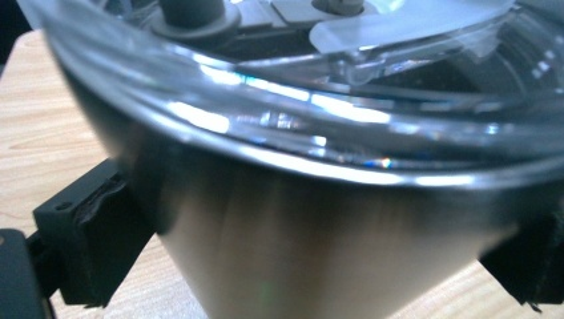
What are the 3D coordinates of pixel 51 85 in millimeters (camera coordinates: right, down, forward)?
(-224, -72, 277)

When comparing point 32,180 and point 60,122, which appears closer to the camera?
point 32,180

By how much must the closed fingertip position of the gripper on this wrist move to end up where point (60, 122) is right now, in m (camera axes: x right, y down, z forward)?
(-0.200, -0.039, 0.132)

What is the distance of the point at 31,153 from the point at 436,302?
30.5 cm

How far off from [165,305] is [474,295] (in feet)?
0.591

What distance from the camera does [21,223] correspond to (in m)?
0.186

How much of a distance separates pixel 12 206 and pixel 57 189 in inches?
1.05

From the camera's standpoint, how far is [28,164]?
0.217 meters

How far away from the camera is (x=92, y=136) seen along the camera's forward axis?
0.238 meters

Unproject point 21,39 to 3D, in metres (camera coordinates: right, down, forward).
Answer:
(-0.298, -0.138, 0.329)

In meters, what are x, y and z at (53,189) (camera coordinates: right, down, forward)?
(-0.162, 0.021, 0.204)

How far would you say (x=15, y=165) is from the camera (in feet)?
0.707

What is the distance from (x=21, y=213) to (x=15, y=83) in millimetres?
164

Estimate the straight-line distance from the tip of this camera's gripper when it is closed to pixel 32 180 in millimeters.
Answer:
213

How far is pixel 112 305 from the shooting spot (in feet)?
0.520

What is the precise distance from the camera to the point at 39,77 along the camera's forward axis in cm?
28.4

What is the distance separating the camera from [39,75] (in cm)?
28.8

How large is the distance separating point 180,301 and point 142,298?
0.021 meters

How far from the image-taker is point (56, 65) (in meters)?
0.300

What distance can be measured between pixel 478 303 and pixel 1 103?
40.3cm

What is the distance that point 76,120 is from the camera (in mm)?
249
